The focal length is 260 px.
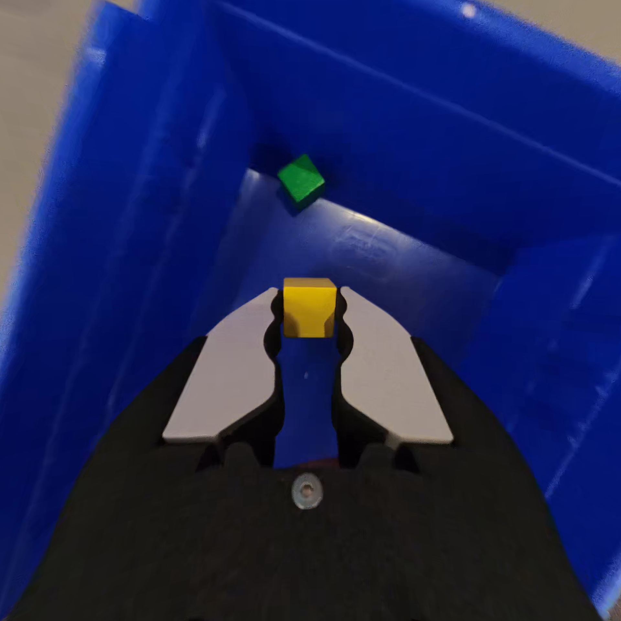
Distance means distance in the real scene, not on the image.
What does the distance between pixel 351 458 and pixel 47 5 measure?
33.8 centimetres

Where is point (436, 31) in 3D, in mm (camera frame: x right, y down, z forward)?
(36, -79, 74)

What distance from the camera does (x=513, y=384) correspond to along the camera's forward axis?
0.466 ft

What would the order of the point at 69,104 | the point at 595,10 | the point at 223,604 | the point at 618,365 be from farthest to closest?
the point at 595,10 > the point at 618,365 > the point at 69,104 > the point at 223,604

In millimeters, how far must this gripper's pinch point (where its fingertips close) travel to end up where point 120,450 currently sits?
103

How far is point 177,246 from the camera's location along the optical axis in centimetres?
13.4

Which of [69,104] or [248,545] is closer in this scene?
[248,545]

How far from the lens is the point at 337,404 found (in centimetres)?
7.2

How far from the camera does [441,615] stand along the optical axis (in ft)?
0.120

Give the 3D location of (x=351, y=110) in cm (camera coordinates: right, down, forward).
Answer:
(1.7, -8.5, 11.1)

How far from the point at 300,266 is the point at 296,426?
0.115 meters

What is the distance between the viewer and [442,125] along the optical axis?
0.102 meters

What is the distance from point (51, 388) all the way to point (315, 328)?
0.348ft

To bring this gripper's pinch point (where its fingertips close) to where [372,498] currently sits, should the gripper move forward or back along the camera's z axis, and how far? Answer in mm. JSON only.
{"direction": "back", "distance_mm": 95}

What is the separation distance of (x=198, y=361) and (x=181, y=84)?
0.102 metres

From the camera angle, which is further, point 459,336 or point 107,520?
point 459,336

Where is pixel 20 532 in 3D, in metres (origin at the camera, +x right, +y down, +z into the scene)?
(-0.124, 0.095, 0.112)

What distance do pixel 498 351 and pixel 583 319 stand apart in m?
0.044

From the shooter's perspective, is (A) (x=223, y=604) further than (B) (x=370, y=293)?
No

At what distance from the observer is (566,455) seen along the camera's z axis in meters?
0.109

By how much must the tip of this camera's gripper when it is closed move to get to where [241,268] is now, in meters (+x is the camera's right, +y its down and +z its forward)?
(-0.046, -0.018, 0.032)

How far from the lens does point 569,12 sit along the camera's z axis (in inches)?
6.24

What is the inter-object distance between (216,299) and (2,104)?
183mm

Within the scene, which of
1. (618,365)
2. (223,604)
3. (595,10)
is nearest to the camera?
(223,604)

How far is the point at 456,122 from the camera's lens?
98 millimetres

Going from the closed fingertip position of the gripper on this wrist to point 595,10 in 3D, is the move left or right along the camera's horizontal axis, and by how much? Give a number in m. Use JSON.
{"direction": "right", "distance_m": 0.174}

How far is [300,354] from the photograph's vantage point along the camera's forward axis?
183 mm
